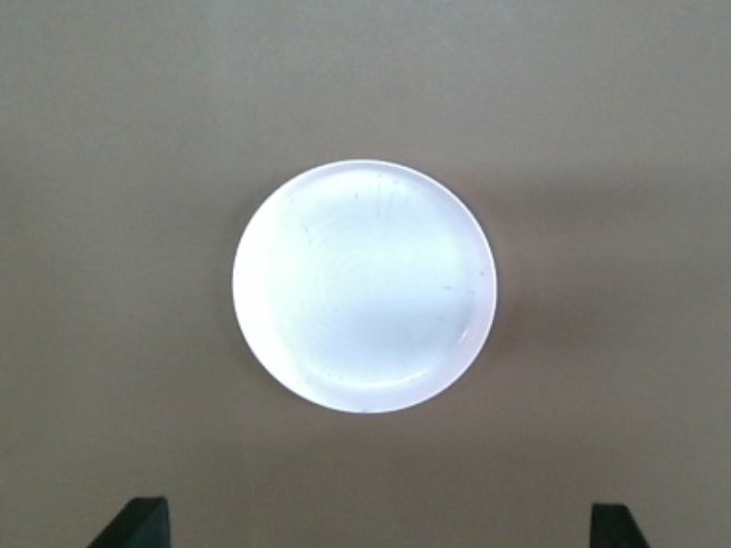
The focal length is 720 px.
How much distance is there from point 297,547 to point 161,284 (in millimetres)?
234

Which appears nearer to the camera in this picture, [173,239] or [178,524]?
[173,239]

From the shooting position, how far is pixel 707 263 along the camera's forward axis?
49.6 cm

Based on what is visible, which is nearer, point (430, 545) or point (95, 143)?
point (95, 143)

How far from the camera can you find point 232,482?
0.571 meters

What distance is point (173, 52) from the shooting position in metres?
0.491

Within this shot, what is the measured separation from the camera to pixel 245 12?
48.0 cm

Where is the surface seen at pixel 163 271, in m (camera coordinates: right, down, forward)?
(-0.144, -0.002, 0.531)

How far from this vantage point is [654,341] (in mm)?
514

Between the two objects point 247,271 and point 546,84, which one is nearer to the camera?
point 546,84

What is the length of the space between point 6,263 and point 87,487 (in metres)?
0.184

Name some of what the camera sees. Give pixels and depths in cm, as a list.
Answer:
- empty pale pink plate (365, 286): 51.6 cm

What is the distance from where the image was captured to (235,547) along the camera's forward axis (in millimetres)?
585

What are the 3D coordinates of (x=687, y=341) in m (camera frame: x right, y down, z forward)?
(0.239, 0.050, 0.512)

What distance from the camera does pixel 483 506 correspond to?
0.559 meters

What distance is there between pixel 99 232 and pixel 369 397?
22.6cm

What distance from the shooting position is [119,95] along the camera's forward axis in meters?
0.501

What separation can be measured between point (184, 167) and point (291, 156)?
7.6 centimetres
